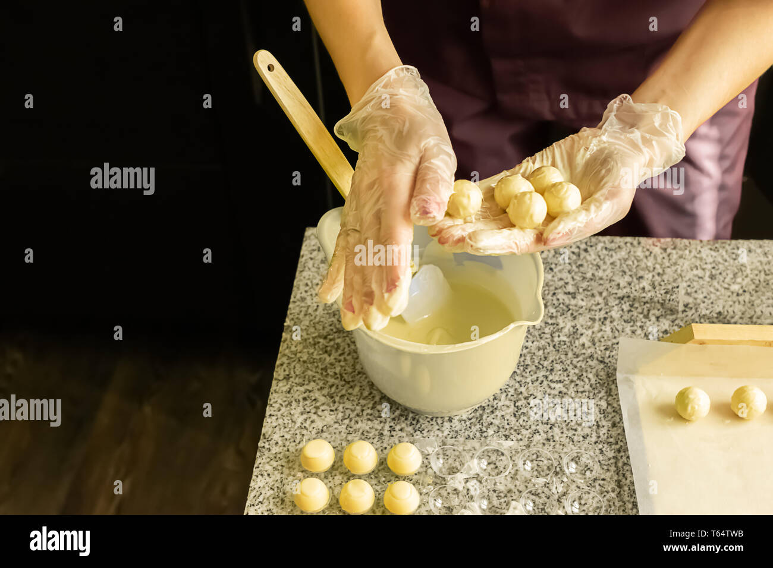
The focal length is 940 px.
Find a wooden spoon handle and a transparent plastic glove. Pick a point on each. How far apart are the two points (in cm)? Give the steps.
Wooden spoon handle: pixel (305, 120), depth ≈ 76.1 cm
Transparent plastic glove: pixel (387, 195), depth ≈ 71.5 cm
Offset across the image ≈ 9.3 cm
Depth offset = 76.1 - 71.5 = 4.6 cm
Distance = √(offset across the image² + depth offset²) = √(9.3² + 4.6²) = 10.4 cm
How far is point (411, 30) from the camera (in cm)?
97.7
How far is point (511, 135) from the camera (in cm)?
100.1
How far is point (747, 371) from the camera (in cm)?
75.4
